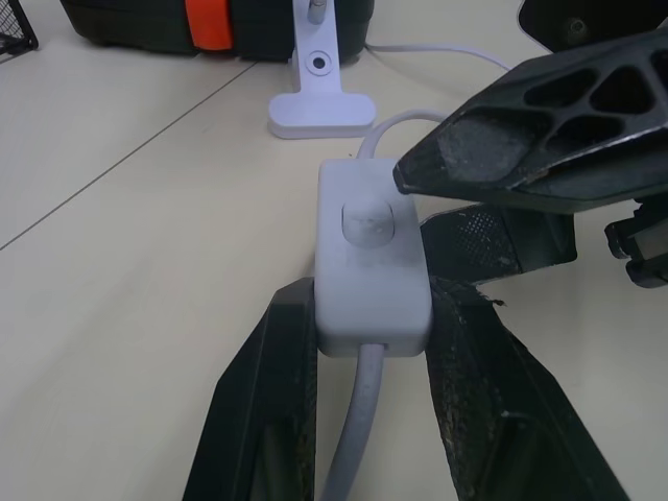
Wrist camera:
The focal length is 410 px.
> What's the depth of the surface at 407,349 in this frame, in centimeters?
About 8.4 centimeters.
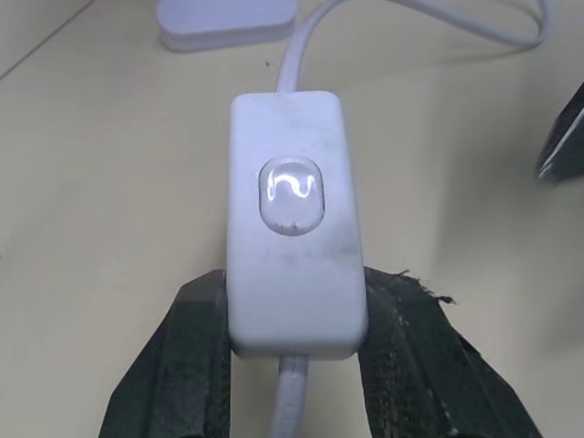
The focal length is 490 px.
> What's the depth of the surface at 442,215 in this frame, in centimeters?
About 19.0 centimeters.
